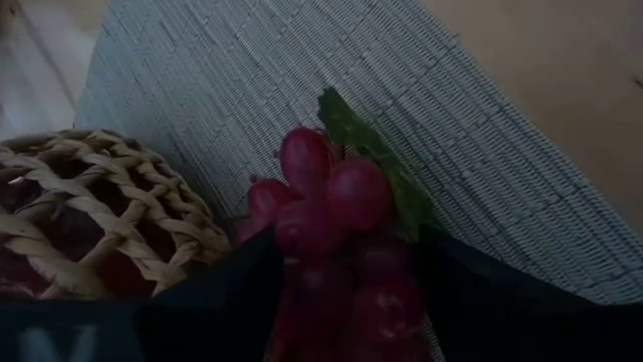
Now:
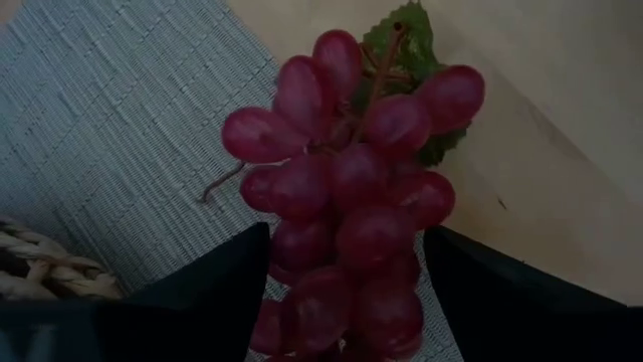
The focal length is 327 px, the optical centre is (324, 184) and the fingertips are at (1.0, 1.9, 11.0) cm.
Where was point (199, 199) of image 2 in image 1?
[281, 115]
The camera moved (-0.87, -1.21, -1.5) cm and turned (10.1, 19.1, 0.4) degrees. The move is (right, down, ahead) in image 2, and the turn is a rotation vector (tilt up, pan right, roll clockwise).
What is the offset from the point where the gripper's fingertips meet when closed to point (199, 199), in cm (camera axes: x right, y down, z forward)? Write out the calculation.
Match in image 1: (281, 115)
Lens distortion: small
With the camera's turn undone = (281, 115) rotated by (-10.1, -19.1, -0.4) degrees = (162, 171)
Disparity in x = 162 − 199 = -37 px
Pixels from centre = 162 − 324 = -162 px
Depth = (focal length × move right − pixels from centre × move ahead) / disparity = (327 × (-0.87) − (-162) × (-1.5)) / (-37) = (-284.49 − 243) / (-37) = -527.49 / (-37) = 14.3 cm
Right of the camera = (x − centre x) × depth / focal length = (199 − 324) × 14.3 / 327 = -5.5 cm
Down from the camera = (y − centre y) × depth / focal length = (199 − 184) × 14.3 / 327 = 0.7 cm
Offset = (right, down, depth) − fingertips = (-5.5, 0.7, 14.3) − (1.0, 1.9, 11.0) = (-6.5, -1.2, 3.3) cm
Between the fingers? no
